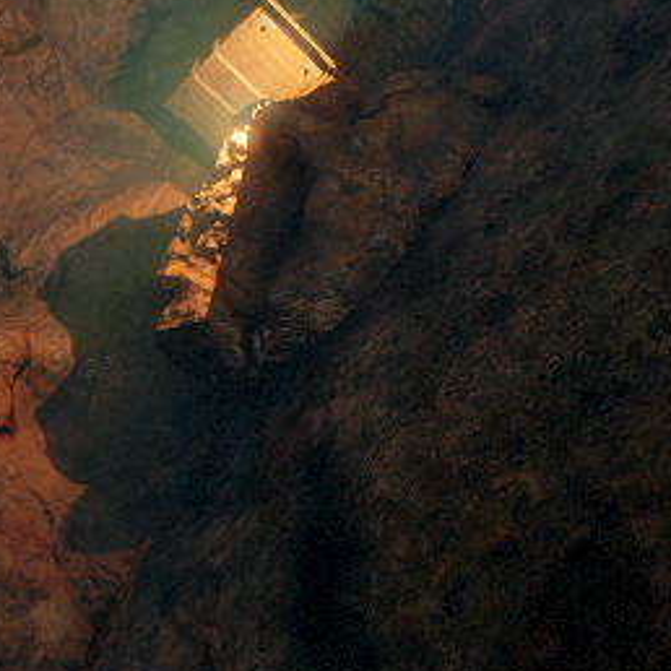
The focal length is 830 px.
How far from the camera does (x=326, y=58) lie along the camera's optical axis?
25.6 feet

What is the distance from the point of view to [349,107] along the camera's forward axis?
7.33 m

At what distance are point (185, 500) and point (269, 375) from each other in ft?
4.00

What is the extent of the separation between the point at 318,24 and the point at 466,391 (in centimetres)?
483

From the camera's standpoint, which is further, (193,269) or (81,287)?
(81,287)

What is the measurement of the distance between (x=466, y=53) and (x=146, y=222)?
11.8 ft

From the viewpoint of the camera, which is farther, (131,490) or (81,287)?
(81,287)

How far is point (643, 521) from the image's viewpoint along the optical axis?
10.2 ft

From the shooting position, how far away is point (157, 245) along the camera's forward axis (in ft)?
28.4

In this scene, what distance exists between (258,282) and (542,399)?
10.8 feet

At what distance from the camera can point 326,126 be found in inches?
277

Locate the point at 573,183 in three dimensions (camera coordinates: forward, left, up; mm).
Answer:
(5188, -1371, 885)

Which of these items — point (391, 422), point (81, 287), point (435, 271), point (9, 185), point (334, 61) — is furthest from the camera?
point (9, 185)

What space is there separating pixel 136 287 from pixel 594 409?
5940mm

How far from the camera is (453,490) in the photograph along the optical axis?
391 centimetres

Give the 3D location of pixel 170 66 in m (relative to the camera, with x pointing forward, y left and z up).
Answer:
(10.72, 2.17, 3.45)

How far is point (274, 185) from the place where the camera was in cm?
709

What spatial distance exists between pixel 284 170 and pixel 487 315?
2923 millimetres

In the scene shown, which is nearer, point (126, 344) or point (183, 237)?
point (183, 237)

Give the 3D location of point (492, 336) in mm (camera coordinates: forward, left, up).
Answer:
(4608, -816, -18)

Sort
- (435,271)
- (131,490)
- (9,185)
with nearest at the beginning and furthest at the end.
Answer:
1. (435,271)
2. (131,490)
3. (9,185)

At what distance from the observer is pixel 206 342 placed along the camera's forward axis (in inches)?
268

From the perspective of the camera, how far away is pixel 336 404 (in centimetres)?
535
